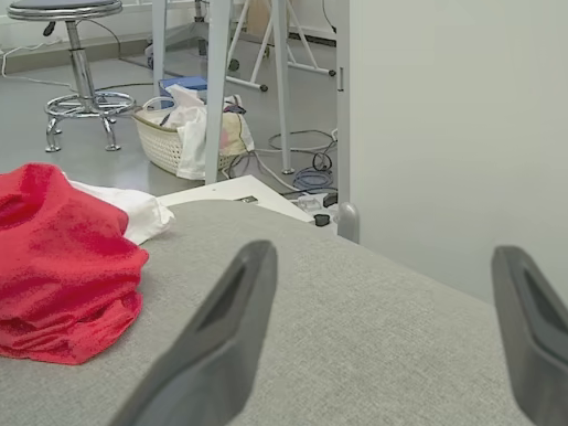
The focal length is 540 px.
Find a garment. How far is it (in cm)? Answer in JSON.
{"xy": [12, 278], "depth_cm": 35.0}
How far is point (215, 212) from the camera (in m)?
0.593
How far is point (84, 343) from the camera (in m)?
0.358
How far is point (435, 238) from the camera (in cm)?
74.9
